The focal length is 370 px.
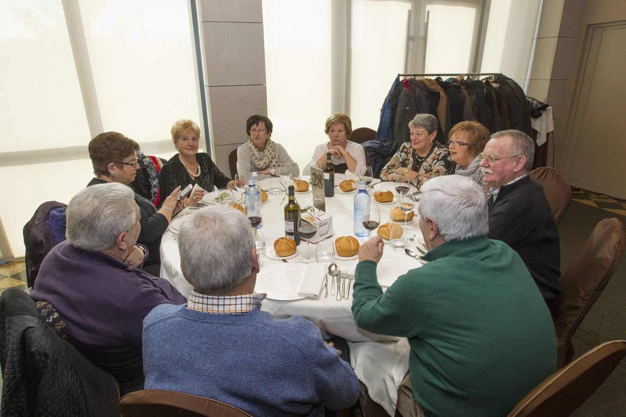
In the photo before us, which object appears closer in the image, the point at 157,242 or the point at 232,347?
the point at 232,347

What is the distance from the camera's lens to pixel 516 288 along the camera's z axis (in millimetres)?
1106

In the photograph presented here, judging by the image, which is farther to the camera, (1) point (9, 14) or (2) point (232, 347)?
(1) point (9, 14)

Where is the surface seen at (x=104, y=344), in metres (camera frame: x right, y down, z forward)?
(-0.71, 0.46, 1.25)

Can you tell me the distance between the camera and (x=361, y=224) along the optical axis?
2025 millimetres

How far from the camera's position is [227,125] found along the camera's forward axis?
3912 millimetres

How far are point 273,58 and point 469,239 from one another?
373cm

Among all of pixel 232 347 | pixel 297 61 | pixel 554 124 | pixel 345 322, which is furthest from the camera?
pixel 554 124

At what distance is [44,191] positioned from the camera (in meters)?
3.69

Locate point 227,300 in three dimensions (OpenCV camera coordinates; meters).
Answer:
(-0.22, 0.24, 0.97)

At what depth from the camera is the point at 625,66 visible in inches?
190

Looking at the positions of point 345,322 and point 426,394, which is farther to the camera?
point 345,322

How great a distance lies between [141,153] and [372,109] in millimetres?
3189

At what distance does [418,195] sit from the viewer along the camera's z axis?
253 centimetres

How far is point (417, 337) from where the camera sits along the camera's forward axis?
1.25 m

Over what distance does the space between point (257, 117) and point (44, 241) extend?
2.16 metres

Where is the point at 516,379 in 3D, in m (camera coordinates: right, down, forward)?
(0.58, 0.49, 1.05)

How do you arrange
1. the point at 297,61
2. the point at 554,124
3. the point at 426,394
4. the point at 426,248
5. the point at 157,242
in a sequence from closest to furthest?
the point at 426,394 → the point at 426,248 → the point at 157,242 → the point at 297,61 → the point at 554,124

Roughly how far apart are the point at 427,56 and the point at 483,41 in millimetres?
969

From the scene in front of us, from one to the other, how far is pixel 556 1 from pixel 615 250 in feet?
16.2

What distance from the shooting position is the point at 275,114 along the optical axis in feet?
14.8

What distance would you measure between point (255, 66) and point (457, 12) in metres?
3.10

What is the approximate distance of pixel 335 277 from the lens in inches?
63.7
